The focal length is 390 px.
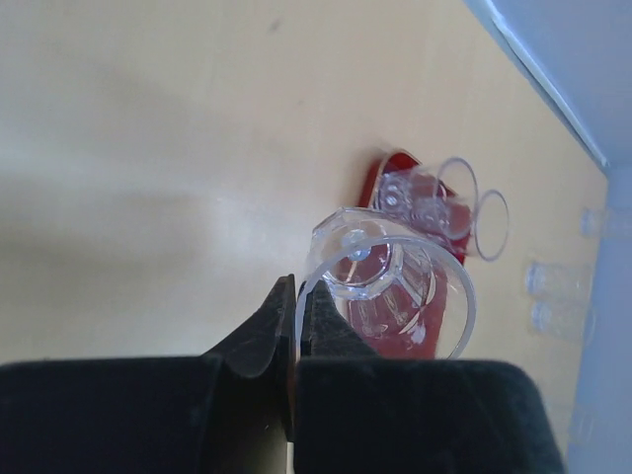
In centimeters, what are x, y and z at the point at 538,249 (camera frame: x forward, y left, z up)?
(60.3, -34.6, -1.0)

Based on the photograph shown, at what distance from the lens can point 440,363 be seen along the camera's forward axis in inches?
1.32

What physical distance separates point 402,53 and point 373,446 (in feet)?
1.266

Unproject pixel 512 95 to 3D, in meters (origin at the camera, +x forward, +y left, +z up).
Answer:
(0.502, -0.254, 0.193)

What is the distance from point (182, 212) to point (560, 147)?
636mm

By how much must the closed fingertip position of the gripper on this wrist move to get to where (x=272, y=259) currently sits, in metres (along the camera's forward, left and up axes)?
(0.133, 0.028, 0.004)

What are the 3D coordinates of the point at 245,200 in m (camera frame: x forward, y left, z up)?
(0.264, 0.050, 0.029)

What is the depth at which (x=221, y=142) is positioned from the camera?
0.250 meters

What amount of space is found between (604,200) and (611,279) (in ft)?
0.556

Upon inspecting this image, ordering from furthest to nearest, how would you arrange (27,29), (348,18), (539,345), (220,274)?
(539,345), (348,18), (220,274), (27,29)

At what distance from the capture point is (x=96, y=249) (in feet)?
0.683

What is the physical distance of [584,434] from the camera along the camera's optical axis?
800 millimetres

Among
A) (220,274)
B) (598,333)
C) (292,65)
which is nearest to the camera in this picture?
(220,274)

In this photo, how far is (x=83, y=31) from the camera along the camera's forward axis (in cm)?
19.6

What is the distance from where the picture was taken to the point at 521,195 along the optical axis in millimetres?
546

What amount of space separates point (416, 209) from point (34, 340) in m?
0.267

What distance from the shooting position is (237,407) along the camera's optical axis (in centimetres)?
4.6

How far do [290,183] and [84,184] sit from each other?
5.28 inches

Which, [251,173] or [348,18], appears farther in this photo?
[348,18]

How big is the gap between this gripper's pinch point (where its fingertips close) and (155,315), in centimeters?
12.7

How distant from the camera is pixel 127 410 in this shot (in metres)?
0.031

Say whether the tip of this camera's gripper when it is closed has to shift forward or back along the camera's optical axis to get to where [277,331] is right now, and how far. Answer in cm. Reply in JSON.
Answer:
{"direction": "back", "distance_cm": 5.9}

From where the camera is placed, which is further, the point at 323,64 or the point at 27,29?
the point at 323,64

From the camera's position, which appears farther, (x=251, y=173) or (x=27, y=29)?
(x=251, y=173)

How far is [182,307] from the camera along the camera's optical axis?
242mm

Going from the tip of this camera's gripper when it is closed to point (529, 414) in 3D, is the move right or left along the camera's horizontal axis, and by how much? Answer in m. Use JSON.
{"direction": "right", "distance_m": 0.023}

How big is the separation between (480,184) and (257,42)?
323mm
